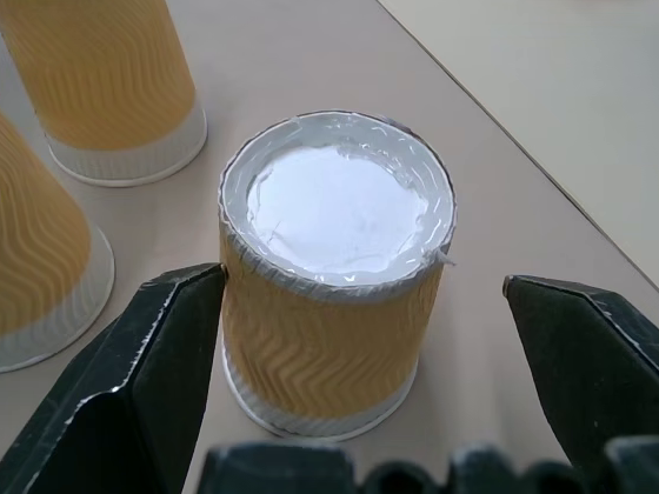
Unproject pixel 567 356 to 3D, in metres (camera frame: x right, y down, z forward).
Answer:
(0.041, 0.019, 0.079)

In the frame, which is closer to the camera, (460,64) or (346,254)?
(346,254)

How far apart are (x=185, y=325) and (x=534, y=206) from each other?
181 mm

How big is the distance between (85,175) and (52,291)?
7.2 centimetres

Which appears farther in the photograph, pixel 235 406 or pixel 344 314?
pixel 235 406

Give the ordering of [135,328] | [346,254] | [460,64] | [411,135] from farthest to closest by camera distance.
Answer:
[460,64] → [411,135] → [346,254] → [135,328]

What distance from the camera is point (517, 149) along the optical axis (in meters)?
0.234

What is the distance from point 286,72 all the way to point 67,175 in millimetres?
125

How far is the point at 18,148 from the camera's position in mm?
133

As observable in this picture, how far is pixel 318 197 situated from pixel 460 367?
8.6 centimetres

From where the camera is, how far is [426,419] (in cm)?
14.6

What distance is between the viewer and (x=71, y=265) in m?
0.153

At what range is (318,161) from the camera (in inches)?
4.52

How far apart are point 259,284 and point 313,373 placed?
2.9 cm

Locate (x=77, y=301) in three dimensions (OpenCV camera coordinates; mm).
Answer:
(-85, 18, 156)

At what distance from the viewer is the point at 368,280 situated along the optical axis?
0.311 ft

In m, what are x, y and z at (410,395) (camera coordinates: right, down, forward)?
(0.026, 0.049, 0.151)

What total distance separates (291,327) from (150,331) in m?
0.045

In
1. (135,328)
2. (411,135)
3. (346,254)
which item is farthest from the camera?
(411,135)

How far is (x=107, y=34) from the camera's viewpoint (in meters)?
0.158

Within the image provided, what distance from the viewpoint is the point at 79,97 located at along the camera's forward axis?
17.3cm

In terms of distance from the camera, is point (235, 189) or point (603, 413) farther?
point (235, 189)

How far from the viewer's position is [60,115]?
0.180 metres
